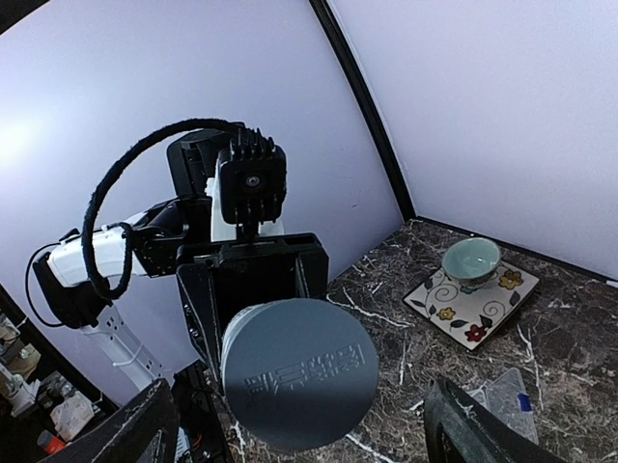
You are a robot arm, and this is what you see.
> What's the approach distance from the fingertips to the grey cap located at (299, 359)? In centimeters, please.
0.8
